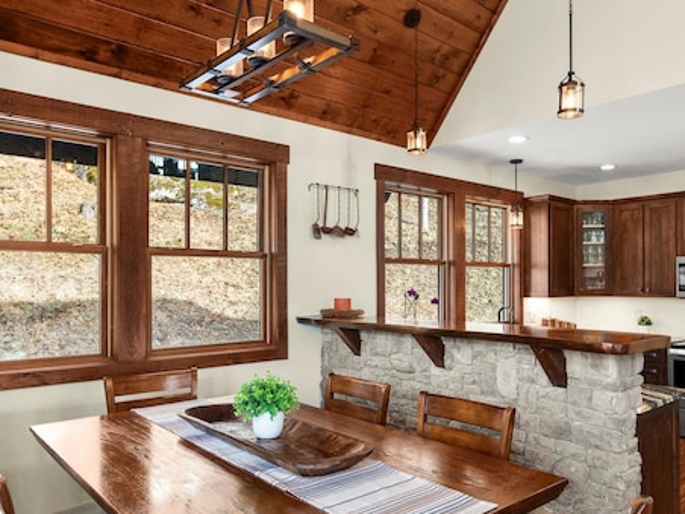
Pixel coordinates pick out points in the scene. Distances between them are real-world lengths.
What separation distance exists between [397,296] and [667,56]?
266 cm

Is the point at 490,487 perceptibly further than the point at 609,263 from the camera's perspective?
No

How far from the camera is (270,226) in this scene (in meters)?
4.00

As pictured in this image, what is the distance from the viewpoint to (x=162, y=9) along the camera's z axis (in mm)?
3244

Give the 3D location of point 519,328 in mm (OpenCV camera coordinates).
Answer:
(949, 383, 2873)

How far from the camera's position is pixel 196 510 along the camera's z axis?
155 centimetres

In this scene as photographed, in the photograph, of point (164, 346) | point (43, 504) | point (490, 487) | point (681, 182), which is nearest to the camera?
point (490, 487)

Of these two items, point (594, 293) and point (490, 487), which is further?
point (594, 293)

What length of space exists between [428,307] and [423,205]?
0.94 m

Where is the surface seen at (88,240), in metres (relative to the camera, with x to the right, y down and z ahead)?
(-1.46, -0.09, 3.34)

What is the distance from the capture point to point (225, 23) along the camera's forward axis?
3.44 metres

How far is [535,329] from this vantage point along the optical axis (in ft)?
9.14

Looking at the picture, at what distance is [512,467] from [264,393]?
945 millimetres

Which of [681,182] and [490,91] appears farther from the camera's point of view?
[681,182]

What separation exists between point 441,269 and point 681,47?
259 cm

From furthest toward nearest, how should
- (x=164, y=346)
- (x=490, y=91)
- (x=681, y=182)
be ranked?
1. (x=681, y=182)
2. (x=490, y=91)
3. (x=164, y=346)

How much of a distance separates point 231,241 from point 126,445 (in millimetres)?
1882

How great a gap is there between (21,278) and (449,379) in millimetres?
2391

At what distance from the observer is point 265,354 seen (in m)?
3.88

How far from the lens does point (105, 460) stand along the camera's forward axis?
2023mm

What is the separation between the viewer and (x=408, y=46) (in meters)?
4.10

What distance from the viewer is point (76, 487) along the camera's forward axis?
10.2ft

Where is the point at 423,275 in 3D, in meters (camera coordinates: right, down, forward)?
(0.75, 0.17, 5.03)
